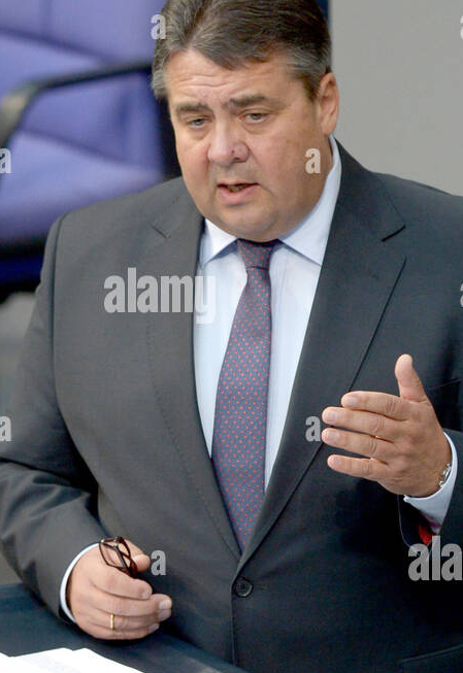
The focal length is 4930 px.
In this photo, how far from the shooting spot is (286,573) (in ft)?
14.8

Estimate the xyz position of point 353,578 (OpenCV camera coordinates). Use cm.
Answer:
(11, 22, 452)

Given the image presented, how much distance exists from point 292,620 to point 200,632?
0.37 ft

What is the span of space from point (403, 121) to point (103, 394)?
2.38 ft

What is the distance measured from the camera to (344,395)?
414 cm

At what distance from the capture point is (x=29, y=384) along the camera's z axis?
4771 mm

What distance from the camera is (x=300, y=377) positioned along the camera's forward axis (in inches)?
176

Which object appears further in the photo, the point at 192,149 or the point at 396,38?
the point at 396,38

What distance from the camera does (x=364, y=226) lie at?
4549 millimetres

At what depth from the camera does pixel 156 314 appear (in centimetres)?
460

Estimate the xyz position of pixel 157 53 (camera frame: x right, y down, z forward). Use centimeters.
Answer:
(-7, -25, 441)

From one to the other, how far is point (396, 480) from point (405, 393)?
10cm

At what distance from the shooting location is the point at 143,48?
8789mm

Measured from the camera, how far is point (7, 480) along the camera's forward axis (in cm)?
477

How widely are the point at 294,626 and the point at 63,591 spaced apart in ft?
0.72

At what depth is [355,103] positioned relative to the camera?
533 centimetres

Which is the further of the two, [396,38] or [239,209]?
[396,38]

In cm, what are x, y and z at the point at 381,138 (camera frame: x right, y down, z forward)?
(16, -21, 531)

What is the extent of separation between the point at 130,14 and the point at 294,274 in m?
4.23

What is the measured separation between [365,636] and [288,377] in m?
0.25
